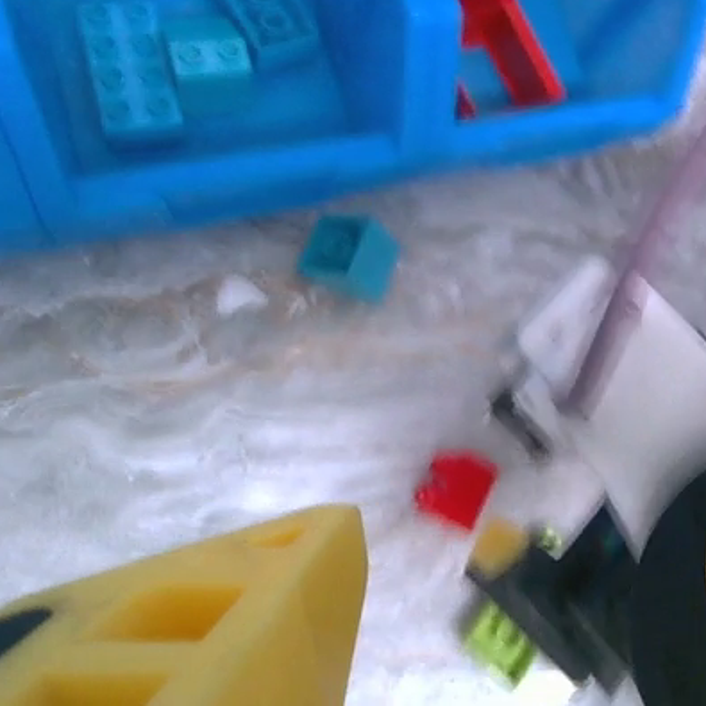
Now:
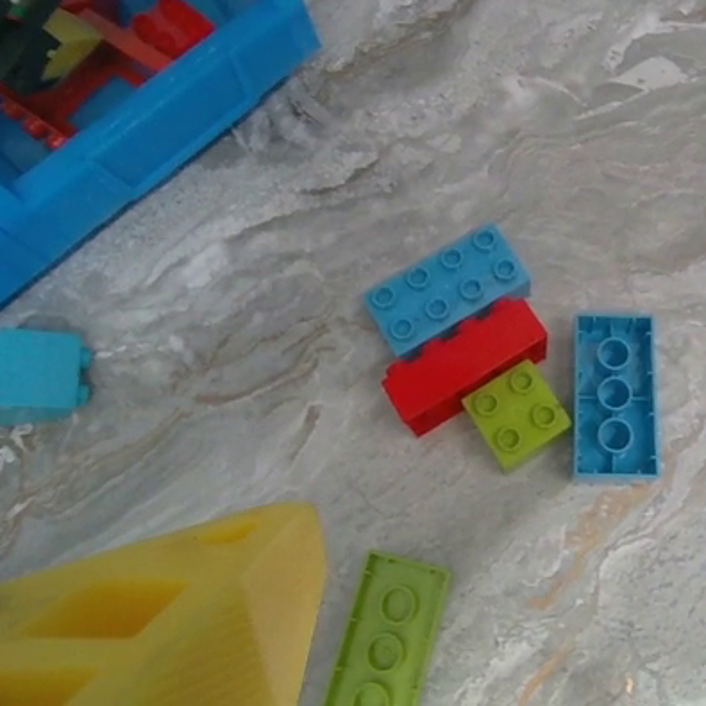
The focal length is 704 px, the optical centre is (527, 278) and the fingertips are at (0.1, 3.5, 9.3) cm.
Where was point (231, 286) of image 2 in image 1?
[507, 269]
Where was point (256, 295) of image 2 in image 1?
[523, 289]
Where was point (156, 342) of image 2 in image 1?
[440, 280]
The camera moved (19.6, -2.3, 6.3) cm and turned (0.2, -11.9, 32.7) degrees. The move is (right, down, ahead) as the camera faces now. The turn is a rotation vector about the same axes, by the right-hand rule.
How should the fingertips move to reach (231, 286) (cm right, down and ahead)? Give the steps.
In image 1: (507, 269)
Lens distortion: small
Without the rotation = (507, 269) rotated by (-0.2, 11.9, -32.7) degrees = (646, 242)
Parallax in x = 646 - 231 = 415 px
Pixels from centre = 646 - 527 = 119 px
Depth = (focal length * move right - pixels from centre * move ahead) / parallax = (704 * 19.6 - 119 * 6.3) / 415 = (13798.4 - 749.7) / 415 = 13048.7 / 415 = 31.4 cm
Right of the camera = (x - centre x) * depth / focal length = (231 - 527) * 31.4 / 704 = -13.2 cm
Down from the camera = (y - centre y) * depth / focal length = (286 - 278) * 31.4 / 704 = 0.4 cm
Offset = (right, down, depth) - fingertips = (-13.2, 0.4, 31.4) - (0.1, 3.5, 9.3) = (-13.3, -3.1, 22.1) cm
Between the fingers? no
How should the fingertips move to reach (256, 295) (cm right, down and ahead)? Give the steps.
In image 1: (523, 289)
Lens distortion: small
Without the rotation = (523, 289) rotated by (-0.2, 11.9, -32.7) degrees = (671, 251)
Parallax in x = 671 - 256 = 415 px
Pixels from centre = 671 - 527 = 144 px
Depth = (focal length * move right - pixels from centre * move ahead) / parallax = (704 * 19.6 - 144 * 6.3) / 415 = (13798.4 - 907.2) / 415 = 12891.2 / 415 = 31.1 cm
Right of the camera = (x - centre x) * depth / focal length = (256 - 527) * 31.1 / 704 = -12.0 cm
Down from the camera = (y - centre y) * depth / focal length = (295 - 278) * 31.1 / 704 = 0.8 cm
Offset = (right, down, depth) - fingertips = (-12.0, 0.8, 31.1) - (0.1, 3.5, 9.3) = (-12.1, -2.7, 21.8) cm
Between the fingers? no
